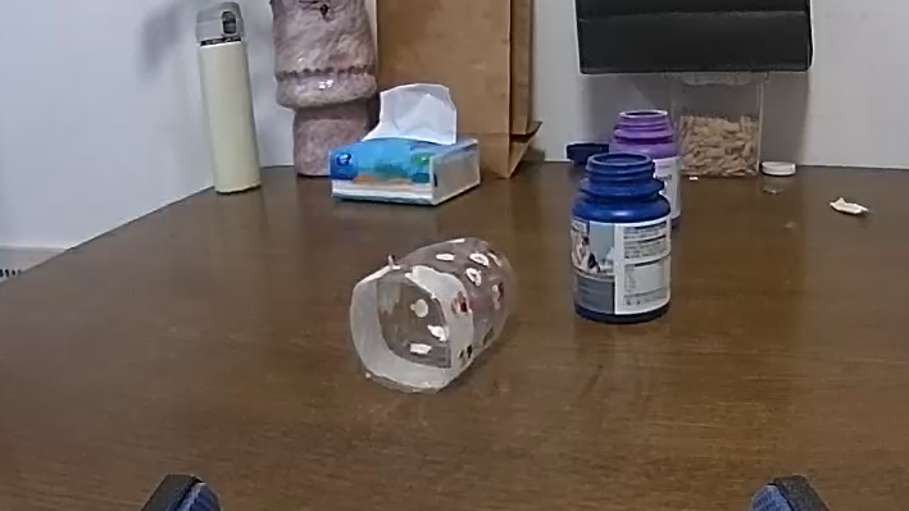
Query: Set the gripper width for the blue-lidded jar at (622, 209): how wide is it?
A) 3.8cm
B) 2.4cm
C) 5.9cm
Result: C)
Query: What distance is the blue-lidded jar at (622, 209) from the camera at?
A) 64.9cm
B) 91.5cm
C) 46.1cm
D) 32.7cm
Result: C)
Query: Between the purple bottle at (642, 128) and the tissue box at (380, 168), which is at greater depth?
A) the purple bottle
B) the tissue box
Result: B)
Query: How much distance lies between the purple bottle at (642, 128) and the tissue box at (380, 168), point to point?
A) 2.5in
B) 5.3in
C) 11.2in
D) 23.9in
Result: C)
